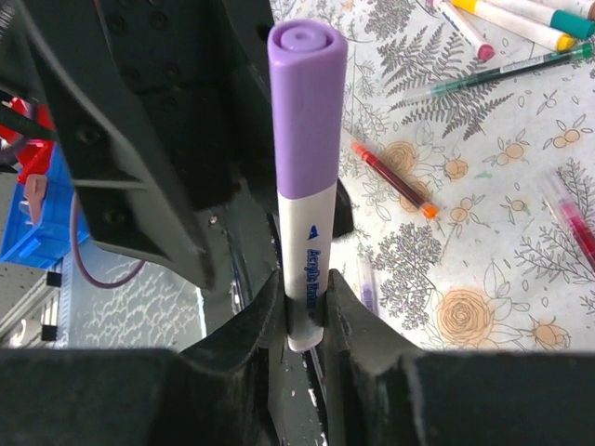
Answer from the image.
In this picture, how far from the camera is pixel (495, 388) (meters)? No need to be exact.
Approx. 0.03 m.
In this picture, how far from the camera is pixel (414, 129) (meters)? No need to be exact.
Approx. 0.36 m.
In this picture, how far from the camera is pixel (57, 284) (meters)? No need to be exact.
Approx. 0.77 m.
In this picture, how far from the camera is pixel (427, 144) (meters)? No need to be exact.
Approx. 0.34 m.
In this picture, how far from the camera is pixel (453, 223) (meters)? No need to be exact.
Approx. 0.31 m.
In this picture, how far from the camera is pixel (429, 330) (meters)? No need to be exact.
Approx. 0.29 m.
